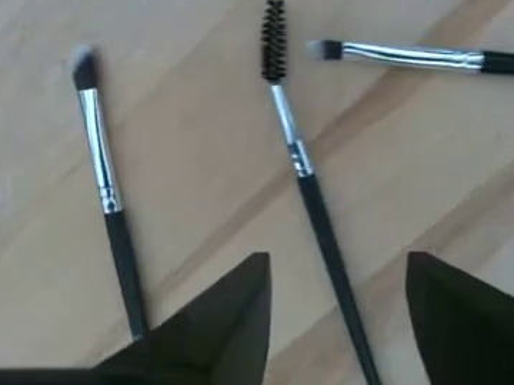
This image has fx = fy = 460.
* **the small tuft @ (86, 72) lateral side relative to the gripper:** left
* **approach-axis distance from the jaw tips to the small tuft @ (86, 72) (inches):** 2.2
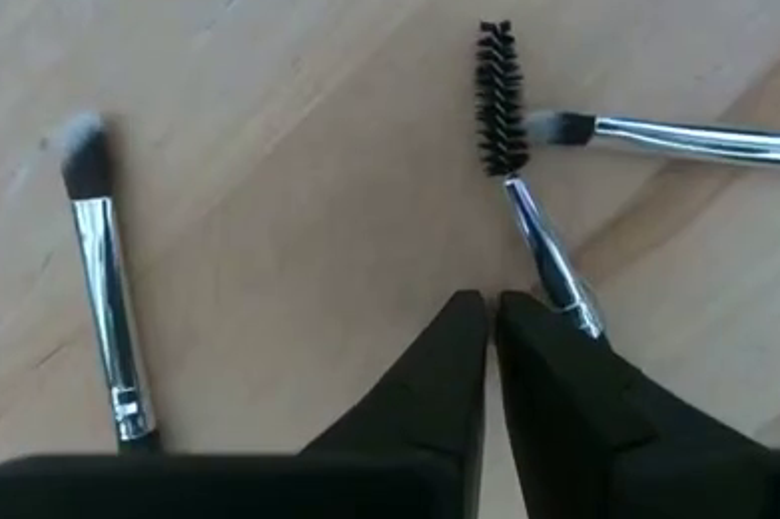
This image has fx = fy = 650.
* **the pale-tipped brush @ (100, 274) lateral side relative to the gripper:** left
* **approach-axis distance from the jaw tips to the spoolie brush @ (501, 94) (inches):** 0.2
